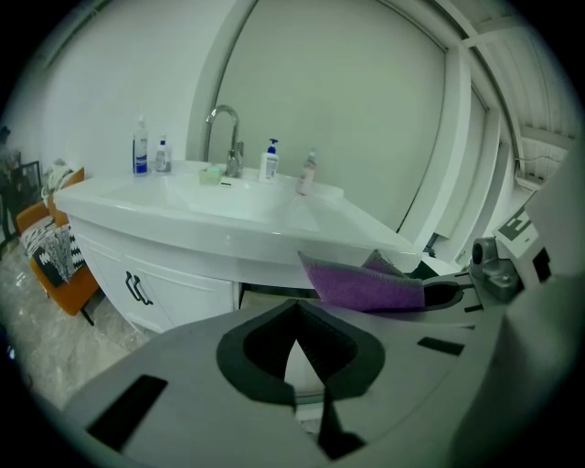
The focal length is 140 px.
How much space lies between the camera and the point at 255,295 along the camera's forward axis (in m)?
0.32

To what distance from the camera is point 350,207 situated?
1.628 feet

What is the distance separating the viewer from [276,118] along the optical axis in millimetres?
613

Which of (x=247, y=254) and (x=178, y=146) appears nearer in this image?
(x=247, y=254)

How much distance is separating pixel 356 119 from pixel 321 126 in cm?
22.7

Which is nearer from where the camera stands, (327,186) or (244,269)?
(244,269)

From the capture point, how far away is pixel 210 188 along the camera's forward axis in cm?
47.1

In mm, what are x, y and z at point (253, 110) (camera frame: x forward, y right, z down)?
(576, -216, -653)

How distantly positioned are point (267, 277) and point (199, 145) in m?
0.77

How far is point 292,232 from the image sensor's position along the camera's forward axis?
17.7cm

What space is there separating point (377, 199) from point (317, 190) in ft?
1.98

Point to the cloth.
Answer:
[361, 285]

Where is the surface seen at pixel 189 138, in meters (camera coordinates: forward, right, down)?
(0.481, -0.492, -0.444)

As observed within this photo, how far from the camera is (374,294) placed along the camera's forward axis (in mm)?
105

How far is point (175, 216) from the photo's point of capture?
0.14 metres

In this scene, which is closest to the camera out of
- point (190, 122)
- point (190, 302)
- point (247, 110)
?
point (190, 302)

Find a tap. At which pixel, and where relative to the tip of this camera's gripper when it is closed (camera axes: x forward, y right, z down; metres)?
[234, 163], offset (0.365, -0.238, -0.322)

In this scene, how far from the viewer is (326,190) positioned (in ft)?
2.04

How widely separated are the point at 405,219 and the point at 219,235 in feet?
4.59
